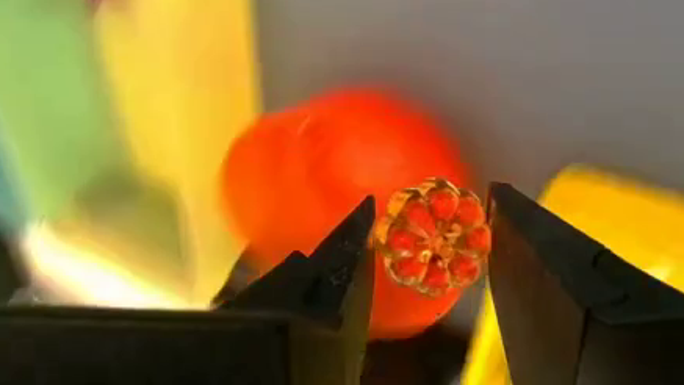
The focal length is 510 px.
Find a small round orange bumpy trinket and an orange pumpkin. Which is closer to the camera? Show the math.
Small round orange bumpy trinket: pixel (431, 233), depth ~ 10.3 cm
Orange pumpkin: pixel (340, 132), depth ~ 20.0 cm
Compare the depths: 10.3 < 20.0
Closer: small round orange bumpy trinket
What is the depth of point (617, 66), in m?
0.18
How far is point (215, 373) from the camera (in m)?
0.04
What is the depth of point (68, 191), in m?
0.30
